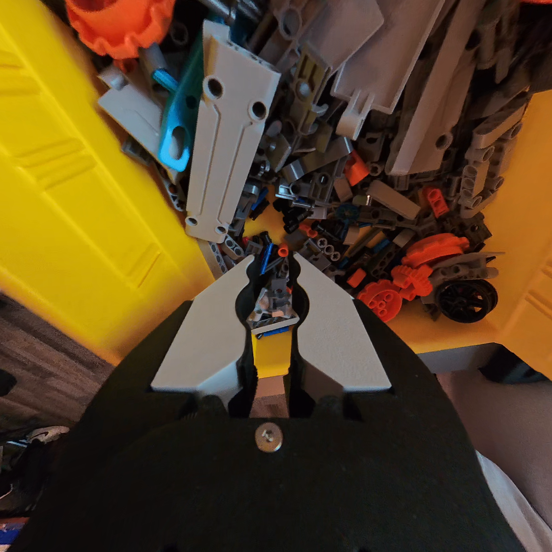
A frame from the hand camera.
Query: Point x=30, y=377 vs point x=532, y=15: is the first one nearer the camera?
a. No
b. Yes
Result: a
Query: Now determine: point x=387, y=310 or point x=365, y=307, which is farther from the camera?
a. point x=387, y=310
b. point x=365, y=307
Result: a
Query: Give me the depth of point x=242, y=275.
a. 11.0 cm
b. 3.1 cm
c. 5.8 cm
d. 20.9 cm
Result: a
